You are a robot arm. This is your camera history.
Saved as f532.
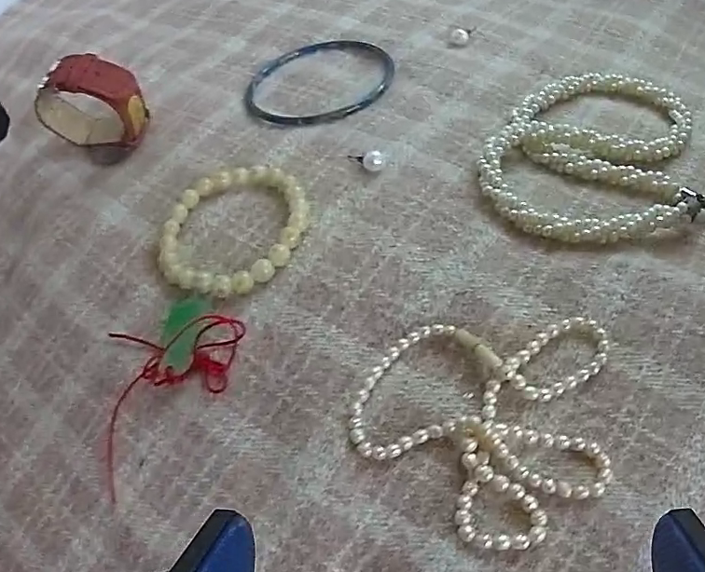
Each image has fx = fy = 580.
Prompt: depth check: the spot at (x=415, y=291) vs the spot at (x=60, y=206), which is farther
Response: The spot at (x=60, y=206).

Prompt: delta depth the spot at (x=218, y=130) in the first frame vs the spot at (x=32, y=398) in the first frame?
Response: 62 mm.

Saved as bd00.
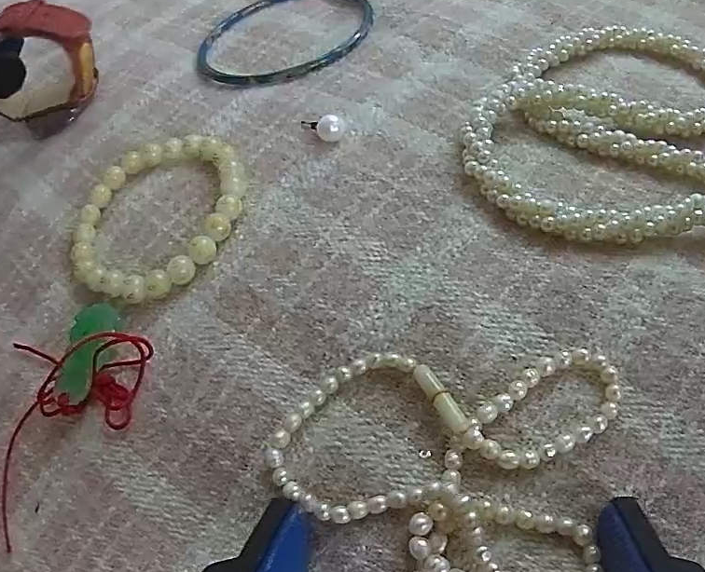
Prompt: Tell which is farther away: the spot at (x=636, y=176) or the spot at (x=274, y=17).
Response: The spot at (x=274, y=17).

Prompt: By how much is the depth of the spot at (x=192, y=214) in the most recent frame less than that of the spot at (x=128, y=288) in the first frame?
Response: 40 mm.

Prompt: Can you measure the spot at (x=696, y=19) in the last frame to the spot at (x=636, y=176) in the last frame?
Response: 106 mm.

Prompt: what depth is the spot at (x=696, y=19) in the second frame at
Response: 185 mm.

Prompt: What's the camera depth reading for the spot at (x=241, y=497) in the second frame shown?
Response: 118 mm.

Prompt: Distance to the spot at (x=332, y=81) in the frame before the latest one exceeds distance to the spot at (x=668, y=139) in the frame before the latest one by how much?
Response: 55 mm.

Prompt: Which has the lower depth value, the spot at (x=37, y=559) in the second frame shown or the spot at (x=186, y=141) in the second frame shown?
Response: The spot at (x=37, y=559) in the second frame shown.

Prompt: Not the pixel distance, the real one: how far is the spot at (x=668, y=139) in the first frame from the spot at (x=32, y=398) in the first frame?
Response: 263 mm.

